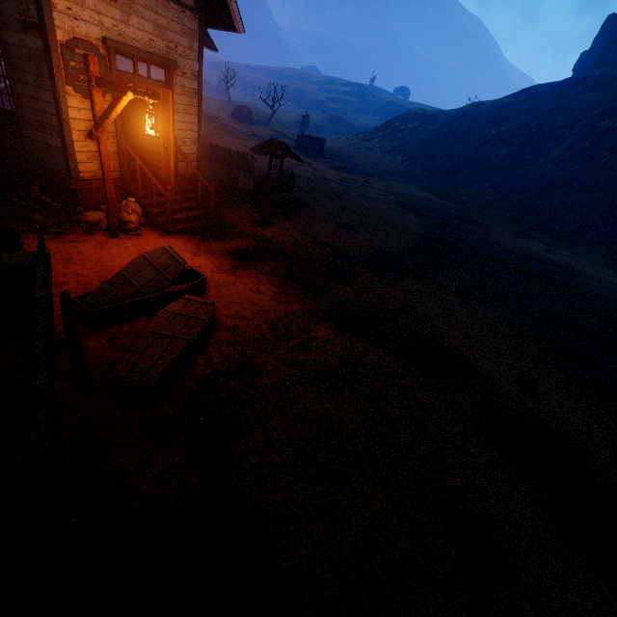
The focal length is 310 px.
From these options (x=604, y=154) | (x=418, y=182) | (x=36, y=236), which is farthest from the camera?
(x=418, y=182)

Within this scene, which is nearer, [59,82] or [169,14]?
[59,82]

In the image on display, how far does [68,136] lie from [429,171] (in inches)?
1486

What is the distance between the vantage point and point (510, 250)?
14.4 metres

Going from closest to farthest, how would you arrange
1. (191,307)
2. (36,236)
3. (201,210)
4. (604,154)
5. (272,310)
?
(191,307)
(272,310)
(36,236)
(201,210)
(604,154)

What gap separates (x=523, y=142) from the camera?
103 ft

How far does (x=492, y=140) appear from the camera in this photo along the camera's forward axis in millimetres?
34719

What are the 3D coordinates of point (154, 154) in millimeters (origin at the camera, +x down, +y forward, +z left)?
(-3678, 7379, 3678)

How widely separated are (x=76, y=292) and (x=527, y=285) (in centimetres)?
1242

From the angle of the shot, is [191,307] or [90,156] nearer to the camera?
[191,307]

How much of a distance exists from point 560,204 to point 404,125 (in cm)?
3213

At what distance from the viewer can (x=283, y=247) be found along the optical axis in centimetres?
888

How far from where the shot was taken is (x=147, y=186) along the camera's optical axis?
7.87 metres

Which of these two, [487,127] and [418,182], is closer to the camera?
[418,182]

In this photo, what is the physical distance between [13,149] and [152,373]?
8.11 m

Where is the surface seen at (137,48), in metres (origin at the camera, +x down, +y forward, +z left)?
(-5.93, 7.04, 3.90)

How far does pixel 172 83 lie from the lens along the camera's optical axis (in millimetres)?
8117

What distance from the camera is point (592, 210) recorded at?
67.3ft

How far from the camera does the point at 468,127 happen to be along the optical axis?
39.1 m

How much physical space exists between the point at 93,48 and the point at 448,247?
40.1 feet

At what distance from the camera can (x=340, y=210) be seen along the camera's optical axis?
1425 cm

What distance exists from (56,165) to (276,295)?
19.5ft

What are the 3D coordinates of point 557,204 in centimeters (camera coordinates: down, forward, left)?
(-735, 2189, -1768)
